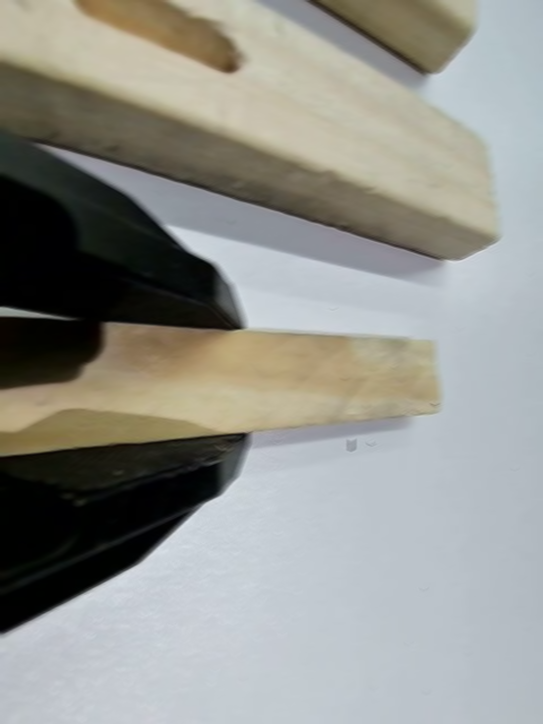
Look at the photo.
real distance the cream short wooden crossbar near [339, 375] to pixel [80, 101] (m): 0.099
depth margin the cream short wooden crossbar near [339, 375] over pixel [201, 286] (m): 0.039
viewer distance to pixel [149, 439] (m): 0.083
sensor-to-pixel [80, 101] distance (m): 0.079
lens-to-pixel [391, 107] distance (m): 0.126
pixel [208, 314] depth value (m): 0.082
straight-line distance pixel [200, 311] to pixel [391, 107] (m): 0.115
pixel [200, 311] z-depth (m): 0.079
